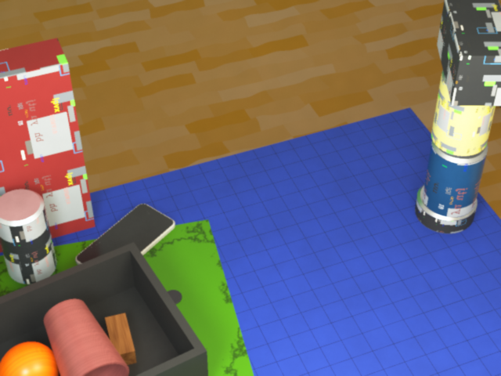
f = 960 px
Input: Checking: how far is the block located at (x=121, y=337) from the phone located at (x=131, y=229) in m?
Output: 0.20
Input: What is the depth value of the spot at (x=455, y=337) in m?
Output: 1.23
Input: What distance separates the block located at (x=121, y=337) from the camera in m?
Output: 1.19
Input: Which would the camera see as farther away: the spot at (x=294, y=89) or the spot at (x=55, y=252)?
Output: spot at (x=294, y=89)
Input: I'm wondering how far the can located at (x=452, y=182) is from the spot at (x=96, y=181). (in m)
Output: 1.47
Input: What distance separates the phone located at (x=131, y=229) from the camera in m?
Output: 1.35
